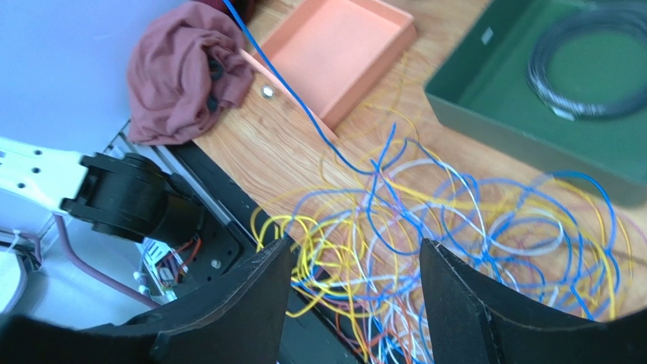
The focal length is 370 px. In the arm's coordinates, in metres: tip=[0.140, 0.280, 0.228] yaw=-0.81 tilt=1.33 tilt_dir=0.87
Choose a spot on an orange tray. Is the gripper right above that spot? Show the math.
Orange tray: pixel (336, 43)
Where the gripper would land: (453, 316)
Gap right in the image ≈ -0.114 m
Gap up in the image ≈ 0.365 m
Image right, in the arm's axes = (cos(yaw), sin(yaw)) = (cos(-0.81), sin(-0.81)) = (0.689, -0.724)
Image up, in the arm's axes = (-sin(yaw), cos(yaw)) = (0.724, 0.689)
Move = gap right × image right + gap up × image up = -0.114 × (0.689, -0.724) + 0.365 × (0.724, 0.689) = (0.186, 0.334) m
Target = tip + move = (0.140, 0.280) + (0.186, 0.334) = (0.326, 0.614) m
Distance to move = √(0.186² + 0.334²) = 0.382 m
Lined up (within 0.02 m)? 0.382 ≥ 0.02, so no
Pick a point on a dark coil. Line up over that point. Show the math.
Dark coil: pixel (606, 57)
Where the gripper would land: (453, 316)
Gap right in the image ≈ 0.169 m
Gap up in the image ≈ 0.223 m
Image right, in the arm's axes = (cos(yaw), sin(yaw)) = (cos(-0.81), sin(-0.81)) = (0.689, -0.724)
Image up, in the arm's axes = (-sin(yaw), cos(yaw)) = (0.724, 0.689)
Move = gap right × image right + gap up × image up = 0.169 × (0.689, -0.724) + 0.223 × (0.724, 0.689) = (0.278, 0.031) m
Target = tip + move = (0.140, 0.280) + (0.278, 0.031) = (0.418, 0.311) m
Distance to move = √(0.278² + 0.031²) = 0.280 m
Lined up before moving (within 0.02 m)? 0.280 ≥ 0.02, so no
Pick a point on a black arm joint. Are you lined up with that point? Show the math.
Black arm joint: pixel (129, 204)
Where the gripper would land: (453, 316)
Gap right in the image ≈ -0.286 m
Gap up in the image ≈ 0.110 m
Image right, in the arm's axes = (cos(yaw), sin(yaw)) = (cos(-0.81), sin(-0.81)) = (0.689, -0.724)
Image up, in the arm's axes = (-sin(yaw), cos(yaw)) = (0.724, 0.689)
Move = gap right × image right + gap up × image up = -0.286 × (0.689, -0.724) + 0.110 × (0.724, 0.689) = (-0.117, 0.283) m
Target = tip + move = (0.140, 0.280) + (-0.117, 0.283) = (0.023, 0.563) m
Distance to move = √((-0.117)² + 0.283²) = 0.306 m
Lined up (within 0.02 m)? 0.306 ≥ 0.02, so no
